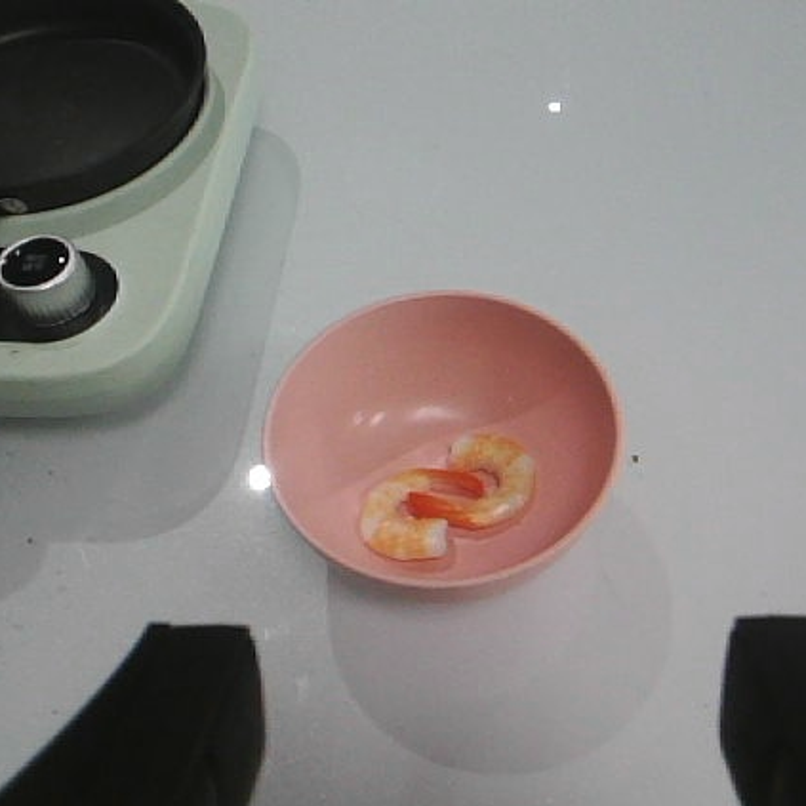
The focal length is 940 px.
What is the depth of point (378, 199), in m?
0.511
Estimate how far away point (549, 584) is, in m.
0.384
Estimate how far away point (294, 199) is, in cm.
51.0
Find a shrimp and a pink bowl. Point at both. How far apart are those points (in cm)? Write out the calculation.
Shrimp: pixel (498, 456), depth ≈ 40.1 cm
Pink bowl: pixel (422, 370), depth ≈ 40.6 cm
Difference in the image plane ≈ 5.0 cm
Depth difference = 40.6 − 40.1 = 0.5 cm
Distance = √(difference in the image plane² + depth difference²) = √(5.0² + 0.5²) = 5.0 cm
